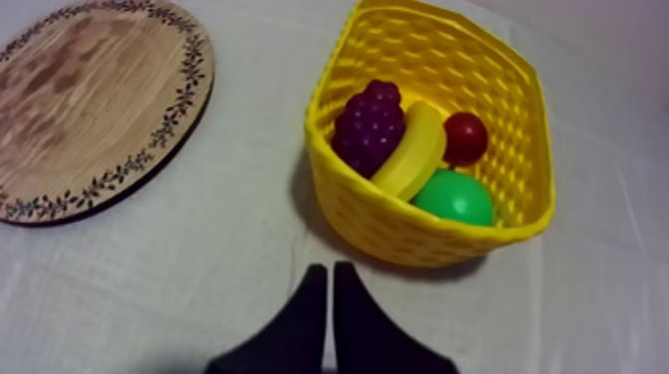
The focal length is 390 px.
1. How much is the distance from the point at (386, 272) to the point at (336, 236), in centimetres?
4.8 cm
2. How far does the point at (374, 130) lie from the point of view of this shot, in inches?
11.5 in
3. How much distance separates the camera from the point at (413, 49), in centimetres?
35.3 cm
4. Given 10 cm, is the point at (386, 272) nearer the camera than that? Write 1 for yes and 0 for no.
0
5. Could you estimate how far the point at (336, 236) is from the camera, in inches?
11.8 in
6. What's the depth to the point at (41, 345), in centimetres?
19.8 cm
